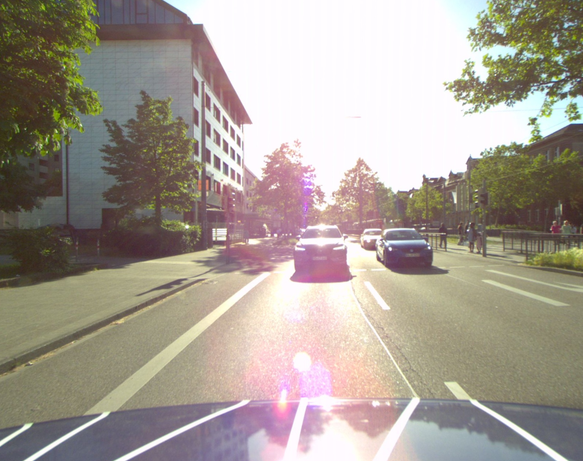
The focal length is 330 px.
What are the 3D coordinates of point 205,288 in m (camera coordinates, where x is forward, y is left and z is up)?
(9.69, 2.49, -1.69)

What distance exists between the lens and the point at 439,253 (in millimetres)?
17464

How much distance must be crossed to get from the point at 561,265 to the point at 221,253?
17.5 metres

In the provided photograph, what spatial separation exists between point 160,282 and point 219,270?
3.33m

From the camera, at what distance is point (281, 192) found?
34.9m

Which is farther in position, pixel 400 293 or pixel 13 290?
pixel 13 290

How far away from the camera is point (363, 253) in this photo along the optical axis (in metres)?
20.3

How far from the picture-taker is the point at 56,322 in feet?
19.6

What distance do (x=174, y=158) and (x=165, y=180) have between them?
4.61ft

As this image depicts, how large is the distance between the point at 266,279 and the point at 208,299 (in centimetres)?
304

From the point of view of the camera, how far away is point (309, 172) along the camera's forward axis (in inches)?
1462

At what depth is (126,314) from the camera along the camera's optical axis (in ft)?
21.5

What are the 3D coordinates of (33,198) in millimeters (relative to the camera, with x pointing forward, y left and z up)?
(22960, 17312, 2156)

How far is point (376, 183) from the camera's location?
52502 millimetres

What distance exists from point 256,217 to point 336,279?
53.6 meters

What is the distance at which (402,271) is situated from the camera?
11752 millimetres

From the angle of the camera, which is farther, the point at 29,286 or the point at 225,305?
the point at 29,286

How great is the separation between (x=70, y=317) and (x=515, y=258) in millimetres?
15998

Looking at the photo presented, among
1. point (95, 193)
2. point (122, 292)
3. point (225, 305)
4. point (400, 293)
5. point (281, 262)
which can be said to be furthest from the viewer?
point (95, 193)

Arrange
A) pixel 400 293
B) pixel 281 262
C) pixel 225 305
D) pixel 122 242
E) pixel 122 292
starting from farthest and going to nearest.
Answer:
pixel 122 242 > pixel 281 262 > pixel 122 292 > pixel 400 293 > pixel 225 305

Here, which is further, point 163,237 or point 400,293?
point 163,237

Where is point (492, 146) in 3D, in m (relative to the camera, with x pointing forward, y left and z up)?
(52.08, -32.44, 13.50)

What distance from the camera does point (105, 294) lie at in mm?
8339
